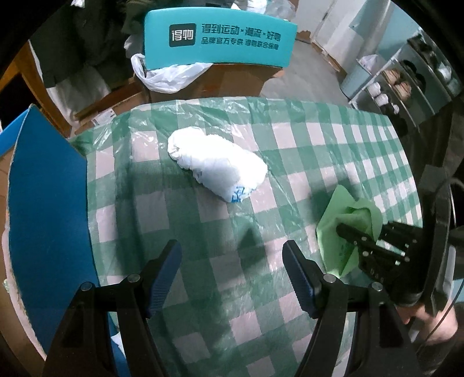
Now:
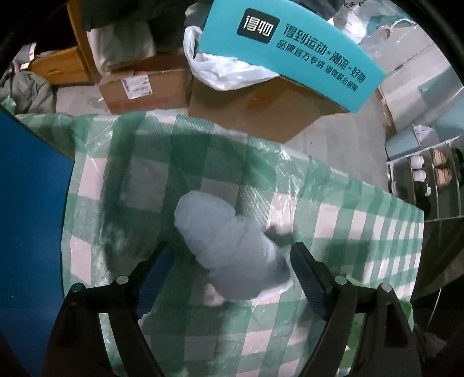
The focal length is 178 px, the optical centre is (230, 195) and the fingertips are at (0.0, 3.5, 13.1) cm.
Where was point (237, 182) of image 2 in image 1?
[202, 126]
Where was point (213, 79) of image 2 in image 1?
[166, 86]
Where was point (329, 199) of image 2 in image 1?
[277, 119]
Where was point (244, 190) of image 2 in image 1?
[209, 130]
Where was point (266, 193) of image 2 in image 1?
[225, 127]
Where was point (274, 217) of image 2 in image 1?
[239, 141]
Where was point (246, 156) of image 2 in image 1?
[203, 110]
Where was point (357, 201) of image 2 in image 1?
[303, 116]
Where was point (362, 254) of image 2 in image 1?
[335, 157]
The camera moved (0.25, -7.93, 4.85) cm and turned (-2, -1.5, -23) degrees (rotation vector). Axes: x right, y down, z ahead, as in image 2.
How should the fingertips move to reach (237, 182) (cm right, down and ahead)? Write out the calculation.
Match in image 1: (202, 126)
Lens distortion: too large to triangulate
Depth: about 13.8 cm
Right of the camera = (x - centre x) * depth / focal length = (237 - 230) * 13.8 / 178 = 0.5 cm
Down from the camera = (y - centre y) * depth / focal length = (182 - 195) * 13.8 / 178 = -1.0 cm
Offset = (right, down, depth) - fingertips = (0.5, -1.0, 13.8) - (0.0, 3.5, 13.1) = (0.5, -4.5, 0.7) cm
Between the fingers? no
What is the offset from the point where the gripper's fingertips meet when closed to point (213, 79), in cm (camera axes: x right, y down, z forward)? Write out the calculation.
Match in image 1: (166, 86)
Lens distortion: too large to triangulate
Depth: about 24.3 cm
Right of the camera: about -2.8 cm
Down from the camera: about -18.7 cm
Offset = (right, down, depth) - fingertips = (-2.8, -18.7, 24.3) - (0.0, 3.5, 13.1) = (-2.8, -22.2, 11.2) cm
Between the fingers? no
